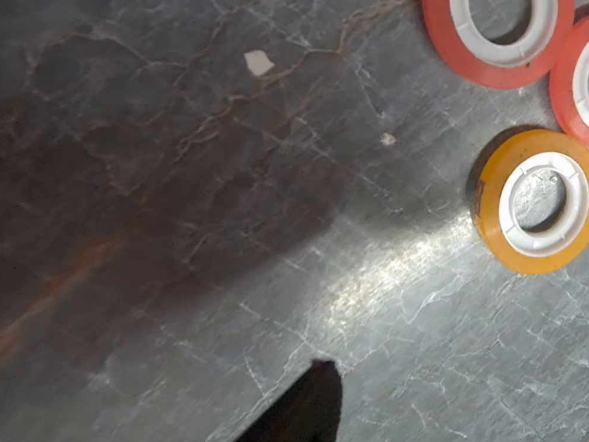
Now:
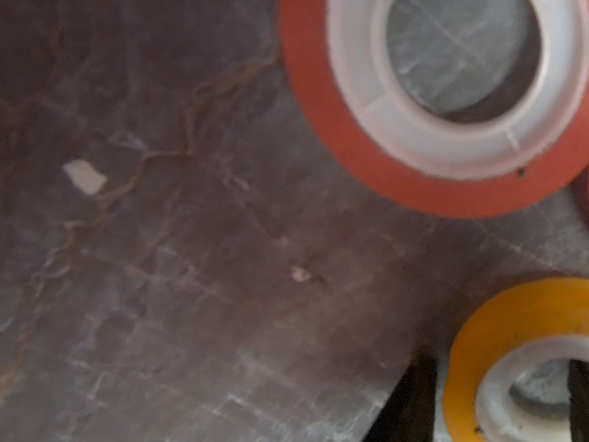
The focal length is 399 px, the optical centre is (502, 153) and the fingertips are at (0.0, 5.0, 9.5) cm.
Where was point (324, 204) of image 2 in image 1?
[413, 90]
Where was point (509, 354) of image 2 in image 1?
[520, 166]
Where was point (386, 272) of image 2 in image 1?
[441, 138]
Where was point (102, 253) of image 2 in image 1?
[249, 121]
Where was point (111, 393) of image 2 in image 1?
[207, 254]
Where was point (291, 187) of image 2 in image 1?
[396, 78]
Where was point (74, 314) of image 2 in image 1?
[204, 175]
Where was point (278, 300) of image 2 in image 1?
[370, 160]
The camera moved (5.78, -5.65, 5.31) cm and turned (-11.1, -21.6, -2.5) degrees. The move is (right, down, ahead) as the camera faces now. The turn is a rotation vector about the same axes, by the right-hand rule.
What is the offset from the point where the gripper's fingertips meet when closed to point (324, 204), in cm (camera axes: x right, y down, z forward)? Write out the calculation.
In image 1: (413, 90)
Lens distortion: small
With the camera's turn undone = (413, 90) rotated by (11.1, 21.6, 2.5) degrees = (570, 7)
Parallax in x = 570 − 324 = 246 px
Pixels from centre = 570 − 502 = 68 px
Depth = (focal length × move right − pixels from centre × move ahead) ÷ parallax = (399 × 5.78 − 68 × 5.31) ÷ 246 = (2306.22 − 361.08) ÷ 246 = 1945.14 ÷ 246 = 7.9 cm
Right of the camera = (x − centre x) × depth ÷ focal length = (324 − 502) × 7.9 ÷ 399 = -3.5 cm
Down from the camera = (y − centre y) × depth ÷ focal length = (204 − 153) × 7.9 ÷ 399 = 1.0 cm
From the fingertips = (right, down, depth) − fingertips = (-3.5, 1.0, 7.9) − (0.0, 5.0, 9.5) = (-3.5, -4.0, -1.6) cm
Would closing now pinch that exact spot? no
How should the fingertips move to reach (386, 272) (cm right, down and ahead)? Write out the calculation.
In image 1: (441, 138)
Lens distortion: small
With the camera's turn undone = (441, 138) rotated by (11.1, 21.6, 2.5) degrees = (597, 58)
Parallax in y = 58 − 272 = -214 px
Pixels from centre = 58 − 153 = -95 px
Depth = (focal length × move down − pixels from centre × move ahead) ÷ parallax = (399 × (-5.65) − (-95) × 5.31) ÷ (-214) = (-2254.35 − (-504.45)) ÷ (-214) = -1749.9 ÷ (-214) = 8.2 cm
Right of the camera = (x − centre x) × depth ÷ focal length = (386 − 502) × 8.2 ÷ 399 = -2.4 cm
Down from the camera = (y − centre y) × depth ÷ focal length = (272 − 153) × 8.2 ÷ 399 = 2.4 cm
From the fingertips = (right, down, depth) − fingertips = (-2.4, 2.4, 8.2) − (0.0, 5.0, 9.5) = (-2.4, -2.6, -1.3) cm
Would closing now pinch that exact spot? no
